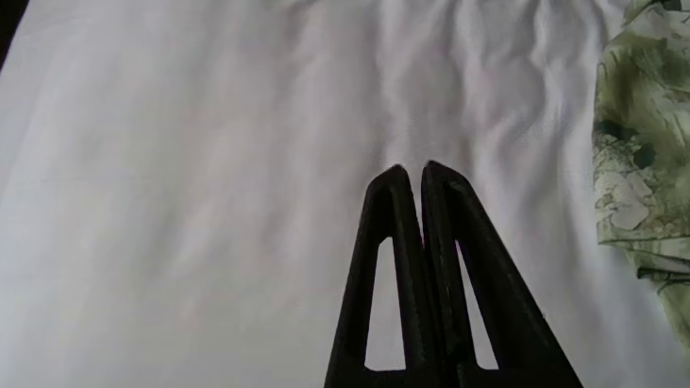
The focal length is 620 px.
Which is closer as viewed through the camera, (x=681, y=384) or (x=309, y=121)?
(x=681, y=384)

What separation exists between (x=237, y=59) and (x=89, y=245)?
0.176 m

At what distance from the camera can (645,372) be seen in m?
0.343

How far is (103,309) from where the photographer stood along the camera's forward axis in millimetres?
364

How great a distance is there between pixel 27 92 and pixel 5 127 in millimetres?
31

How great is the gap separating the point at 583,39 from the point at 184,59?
1.011 feet

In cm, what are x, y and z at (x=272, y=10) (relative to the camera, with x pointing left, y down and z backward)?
(5.8, -14.5, -49.6)

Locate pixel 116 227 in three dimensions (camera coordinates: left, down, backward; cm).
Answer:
(14.4, 2.2, -39.1)

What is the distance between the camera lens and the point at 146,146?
0.422 metres

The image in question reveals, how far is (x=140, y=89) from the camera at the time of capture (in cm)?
44.8

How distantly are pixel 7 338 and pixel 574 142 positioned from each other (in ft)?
1.261

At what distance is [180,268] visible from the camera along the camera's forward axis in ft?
1.240

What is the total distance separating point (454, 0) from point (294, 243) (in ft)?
0.826

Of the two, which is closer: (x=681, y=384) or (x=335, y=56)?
(x=681, y=384)

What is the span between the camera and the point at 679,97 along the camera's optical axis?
42.5 cm

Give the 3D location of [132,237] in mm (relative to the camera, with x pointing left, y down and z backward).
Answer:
(133, 28, -388)

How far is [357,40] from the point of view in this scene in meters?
0.481

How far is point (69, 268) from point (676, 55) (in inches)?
17.54

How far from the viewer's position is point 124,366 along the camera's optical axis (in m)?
0.348

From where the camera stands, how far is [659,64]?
1.460 feet

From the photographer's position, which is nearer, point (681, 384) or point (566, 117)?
point (681, 384)
